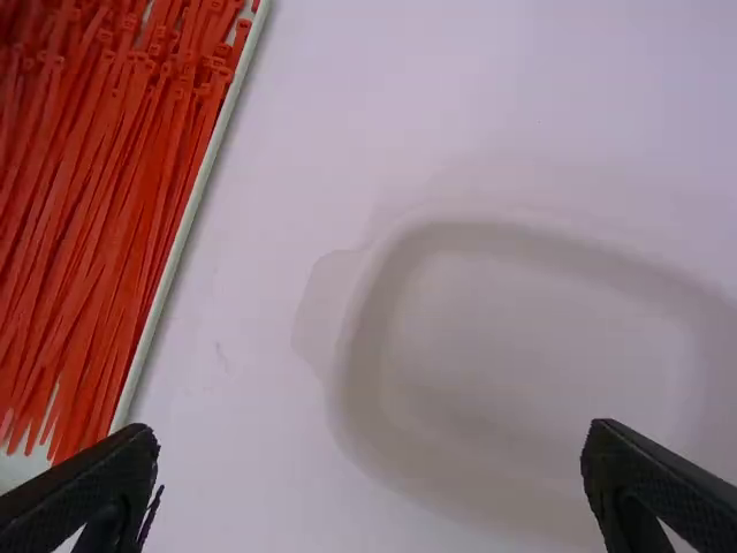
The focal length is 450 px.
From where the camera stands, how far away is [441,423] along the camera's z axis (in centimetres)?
24.1

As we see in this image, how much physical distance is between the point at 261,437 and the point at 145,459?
0.177 meters

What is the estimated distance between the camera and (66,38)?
30.5 cm

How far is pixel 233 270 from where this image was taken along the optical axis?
0.275 m

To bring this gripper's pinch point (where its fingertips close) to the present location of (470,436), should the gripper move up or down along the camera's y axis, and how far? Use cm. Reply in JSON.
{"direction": "down", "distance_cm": 4.7}

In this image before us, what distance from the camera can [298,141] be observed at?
27.9 cm

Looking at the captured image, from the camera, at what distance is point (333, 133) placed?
0.904ft

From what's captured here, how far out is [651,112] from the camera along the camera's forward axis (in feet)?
0.806

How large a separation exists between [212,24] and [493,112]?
0.621ft

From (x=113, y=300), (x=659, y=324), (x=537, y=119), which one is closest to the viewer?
(x=659, y=324)

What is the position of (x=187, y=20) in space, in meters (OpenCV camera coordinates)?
(-0.119, -0.171, 0.292)

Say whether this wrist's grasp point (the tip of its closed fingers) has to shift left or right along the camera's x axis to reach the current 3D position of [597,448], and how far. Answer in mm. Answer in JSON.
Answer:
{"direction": "right", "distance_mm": 45}

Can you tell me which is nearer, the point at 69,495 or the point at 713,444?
the point at 69,495

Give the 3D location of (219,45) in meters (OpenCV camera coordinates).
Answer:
(-0.097, -0.152, 0.288)

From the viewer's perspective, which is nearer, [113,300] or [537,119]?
[537,119]

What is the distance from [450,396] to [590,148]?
0.515 ft

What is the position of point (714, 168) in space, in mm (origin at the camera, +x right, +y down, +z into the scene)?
(182, -60, 236)

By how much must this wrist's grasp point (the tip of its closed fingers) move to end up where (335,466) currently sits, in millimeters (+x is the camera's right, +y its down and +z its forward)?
(-20, 68, 155)

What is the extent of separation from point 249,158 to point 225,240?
0.054 m

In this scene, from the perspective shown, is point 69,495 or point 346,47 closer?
point 69,495

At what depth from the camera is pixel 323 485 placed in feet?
0.821

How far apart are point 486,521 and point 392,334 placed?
0.105 m

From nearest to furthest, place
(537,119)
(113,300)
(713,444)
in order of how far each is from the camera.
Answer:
(713,444), (537,119), (113,300)

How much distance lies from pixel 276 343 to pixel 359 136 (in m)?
0.133

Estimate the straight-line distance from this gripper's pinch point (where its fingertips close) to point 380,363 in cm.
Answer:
15.3

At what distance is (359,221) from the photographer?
0.266 meters

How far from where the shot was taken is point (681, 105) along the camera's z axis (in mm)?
243
